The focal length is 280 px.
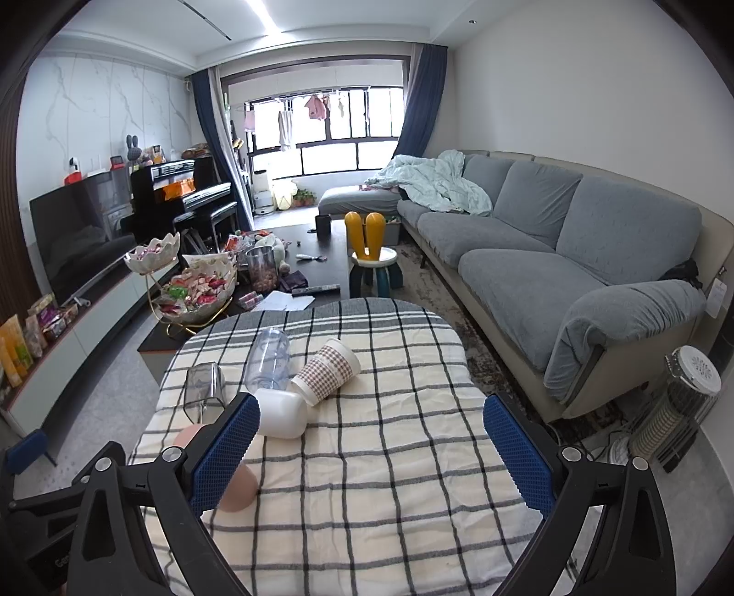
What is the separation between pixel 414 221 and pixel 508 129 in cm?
131.3

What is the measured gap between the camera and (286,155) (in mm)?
3947

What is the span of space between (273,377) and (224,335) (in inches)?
9.85

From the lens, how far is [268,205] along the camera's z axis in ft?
13.92

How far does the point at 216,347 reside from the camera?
1.712ft

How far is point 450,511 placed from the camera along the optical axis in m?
0.26

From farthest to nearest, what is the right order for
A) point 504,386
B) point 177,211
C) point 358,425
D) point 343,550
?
point 177,211
point 504,386
point 358,425
point 343,550

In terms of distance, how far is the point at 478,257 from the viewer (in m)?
1.09

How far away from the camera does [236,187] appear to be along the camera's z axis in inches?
111.68

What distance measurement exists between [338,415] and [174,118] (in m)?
3.68

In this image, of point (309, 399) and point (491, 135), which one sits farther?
point (491, 135)

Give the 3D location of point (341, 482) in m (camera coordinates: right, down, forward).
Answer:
(-0.036, 0.202, 0.296)

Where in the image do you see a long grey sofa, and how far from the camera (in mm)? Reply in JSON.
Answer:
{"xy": [550, 238], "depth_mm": 1301}

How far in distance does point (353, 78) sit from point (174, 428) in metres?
4.50

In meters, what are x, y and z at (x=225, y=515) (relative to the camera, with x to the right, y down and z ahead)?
(-0.176, 0.242, 0.244)

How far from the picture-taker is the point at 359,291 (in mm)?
1623

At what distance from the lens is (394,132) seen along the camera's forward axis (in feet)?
13.02

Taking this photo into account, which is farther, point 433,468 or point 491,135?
point 491,135
